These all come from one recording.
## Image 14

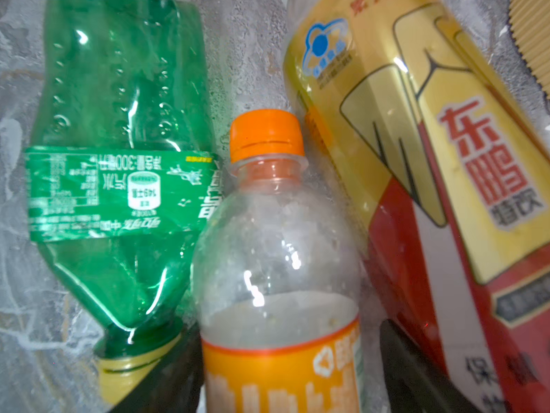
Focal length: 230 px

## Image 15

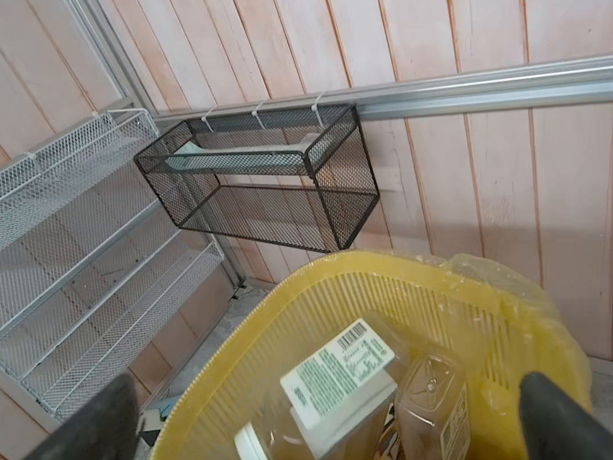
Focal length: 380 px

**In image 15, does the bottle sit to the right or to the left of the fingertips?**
right

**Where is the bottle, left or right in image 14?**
left

